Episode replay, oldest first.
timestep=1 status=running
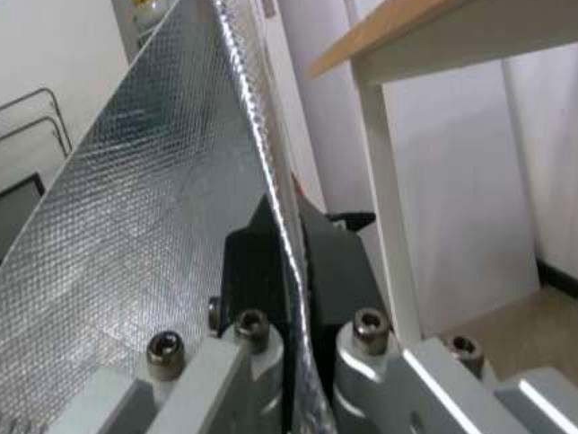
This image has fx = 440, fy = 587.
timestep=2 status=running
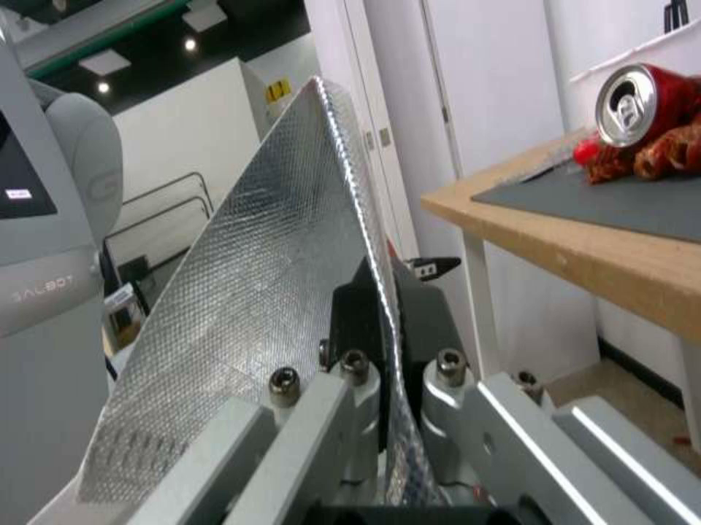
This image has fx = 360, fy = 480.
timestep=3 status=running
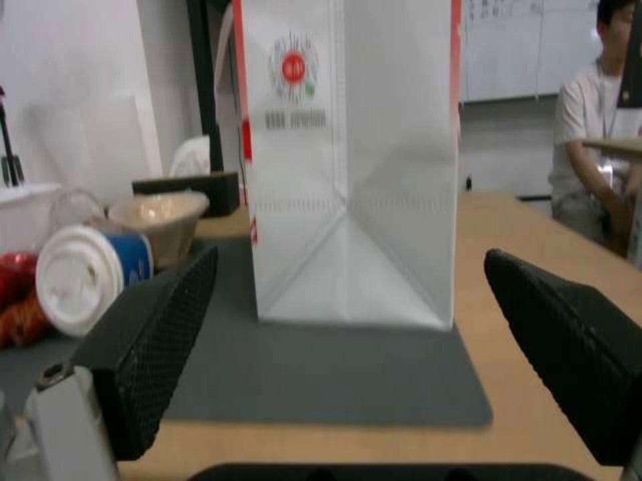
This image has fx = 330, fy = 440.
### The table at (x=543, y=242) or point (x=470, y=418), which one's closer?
point (x=470, y=418)

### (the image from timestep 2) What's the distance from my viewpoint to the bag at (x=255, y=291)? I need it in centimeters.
16.7

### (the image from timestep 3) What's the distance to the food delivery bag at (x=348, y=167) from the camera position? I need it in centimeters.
29.1

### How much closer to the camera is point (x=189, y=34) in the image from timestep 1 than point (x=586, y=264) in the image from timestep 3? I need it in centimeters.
21.3

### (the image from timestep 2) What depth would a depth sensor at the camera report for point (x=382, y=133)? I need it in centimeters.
111.3

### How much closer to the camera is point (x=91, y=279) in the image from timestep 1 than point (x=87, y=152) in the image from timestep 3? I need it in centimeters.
69.9

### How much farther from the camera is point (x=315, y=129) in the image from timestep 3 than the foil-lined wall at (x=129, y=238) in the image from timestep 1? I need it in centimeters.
12.8

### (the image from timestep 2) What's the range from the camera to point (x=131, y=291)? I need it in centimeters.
203.1

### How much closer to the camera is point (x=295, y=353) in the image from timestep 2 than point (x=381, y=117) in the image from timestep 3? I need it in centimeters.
10.2

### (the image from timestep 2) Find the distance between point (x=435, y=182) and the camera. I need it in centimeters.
132.9

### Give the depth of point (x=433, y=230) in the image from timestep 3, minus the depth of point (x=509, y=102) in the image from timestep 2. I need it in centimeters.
-95.3

